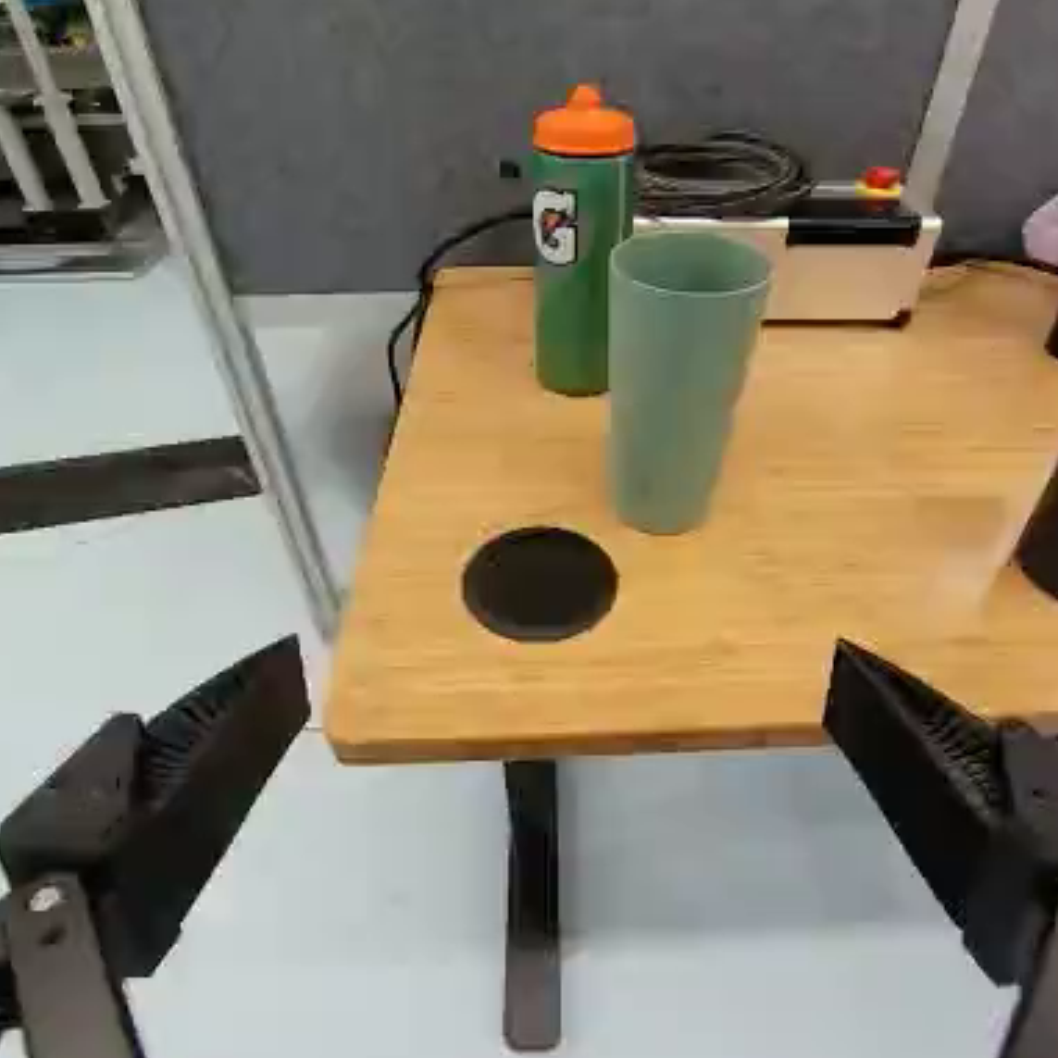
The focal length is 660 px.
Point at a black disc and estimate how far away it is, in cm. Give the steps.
Pixel: (534, 581)
Edge pixels: (465, 584), (615, 584)
Size in pixels = 615 - 465 = 150 px
Real size ~ 9.1 cm
Distance = focal length * real size / size in pixels = 660 * 9.1 / 150 = 40.0 cm
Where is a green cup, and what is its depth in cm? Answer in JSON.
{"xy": [676, 337], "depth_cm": 33.6}
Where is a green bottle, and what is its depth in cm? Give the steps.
Pixel: (584, 143)
Edge pixels: (574, 393), (585, 85)
Size in pixels = sqrt((585 - 574)**2 + (393 - 85)**2) = 308 px
Real size ~ 22.3 cm
Distance = focal length * real size / size in pixels = 660 * 22.3 / 308 = 47.8 cm
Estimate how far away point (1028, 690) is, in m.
0.350
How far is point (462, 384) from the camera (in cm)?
58.8
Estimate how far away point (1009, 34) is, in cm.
69.1
